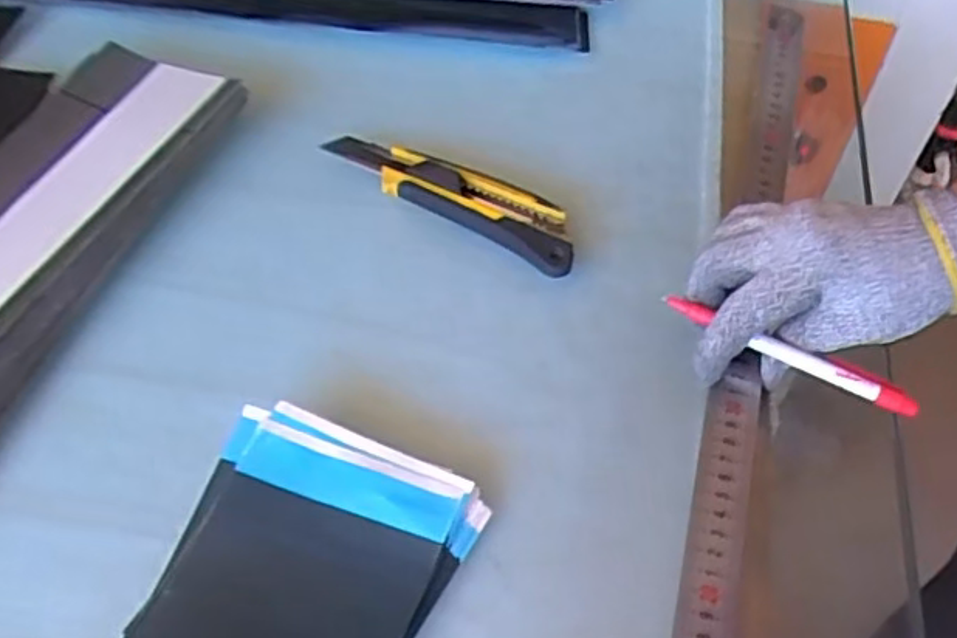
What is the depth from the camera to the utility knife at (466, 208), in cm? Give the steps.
Edge pixels: (330, 139), (573, 264)
Actual size across the line of sight: about 16.0 cm
Size in pixels = sqrt((573 - 330)^2 + (264 - 139)^2) = 273 px
Focal length: about 870 px
Depth = focal length * actual size / size in pixels = 870 * 16.0 / 273 = 51.0 cm
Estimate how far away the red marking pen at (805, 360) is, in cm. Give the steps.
Edge pixels: (667, 297), (919, 409)
Actual size across the line of sight: about 14.1 cm
Size in pixels = sqrt((919 - 667)^2 + (409 - 297)^2) = 276 px
Depth = focal length * actual size / size in pixels = 870 * 14.1 / 276 = 44.4 cm
